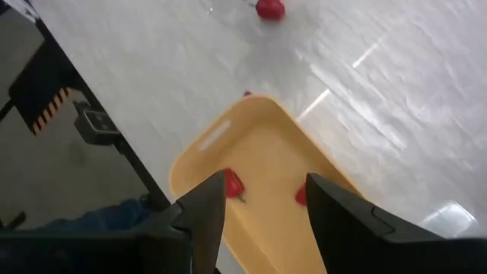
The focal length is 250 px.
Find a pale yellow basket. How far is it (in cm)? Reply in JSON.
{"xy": [259, 144], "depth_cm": 31.7}
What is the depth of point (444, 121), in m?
0.262
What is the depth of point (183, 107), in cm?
35.9
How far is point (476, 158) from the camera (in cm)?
25.0
